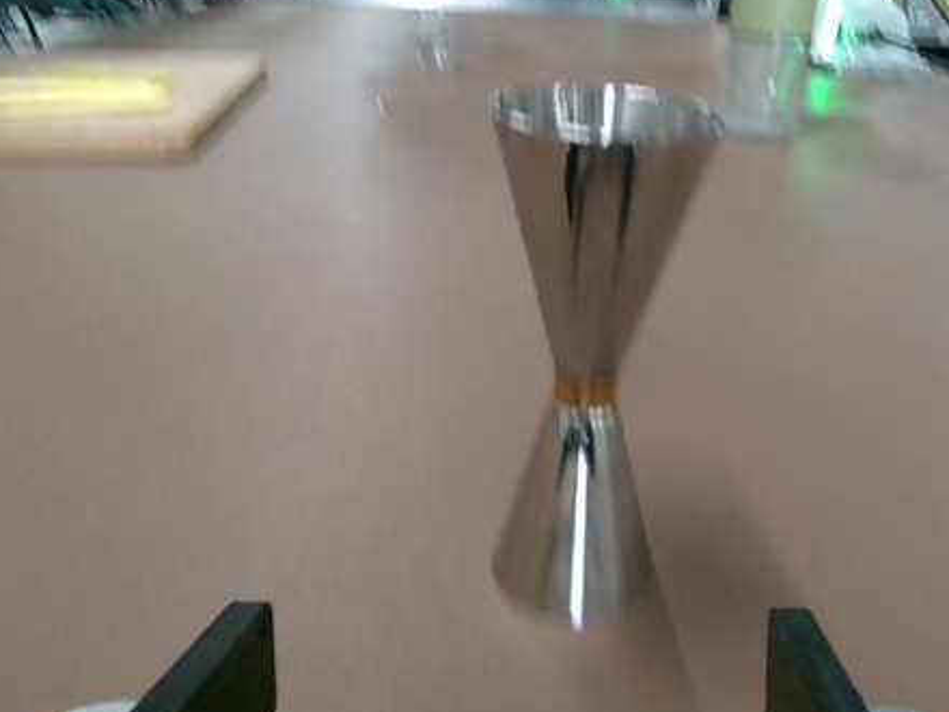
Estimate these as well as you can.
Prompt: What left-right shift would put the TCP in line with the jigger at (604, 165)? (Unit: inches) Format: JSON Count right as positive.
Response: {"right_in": 0.6}

